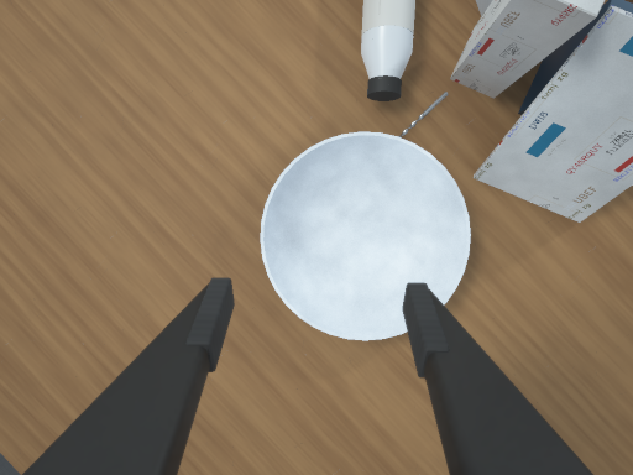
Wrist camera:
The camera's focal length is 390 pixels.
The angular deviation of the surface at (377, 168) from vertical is 53 degrees.
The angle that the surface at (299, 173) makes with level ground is 54 degrees.
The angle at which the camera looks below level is 85 degrees.
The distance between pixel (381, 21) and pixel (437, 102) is 9 cm.
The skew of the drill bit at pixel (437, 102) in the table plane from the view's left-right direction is 43 degrees.
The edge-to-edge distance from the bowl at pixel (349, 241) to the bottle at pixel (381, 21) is 4 cm.
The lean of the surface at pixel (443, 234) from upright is 45 degrees.
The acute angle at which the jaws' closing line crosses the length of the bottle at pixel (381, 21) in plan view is 89 degrees.
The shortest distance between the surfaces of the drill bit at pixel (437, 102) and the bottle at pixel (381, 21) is 3 cm.
